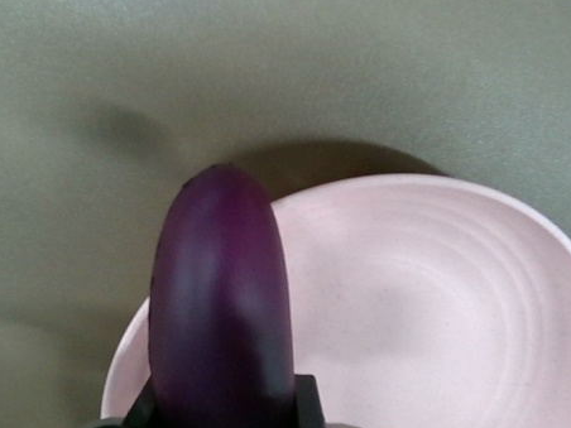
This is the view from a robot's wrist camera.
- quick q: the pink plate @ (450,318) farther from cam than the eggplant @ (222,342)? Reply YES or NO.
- YES.
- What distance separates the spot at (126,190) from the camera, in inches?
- 6.6 in.
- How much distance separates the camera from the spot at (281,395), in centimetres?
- 12.3 cm.
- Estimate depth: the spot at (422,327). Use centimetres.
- 20.3 cm.
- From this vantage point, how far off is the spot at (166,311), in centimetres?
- 11.7 cm.
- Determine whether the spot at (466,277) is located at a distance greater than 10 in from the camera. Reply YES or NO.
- NO.
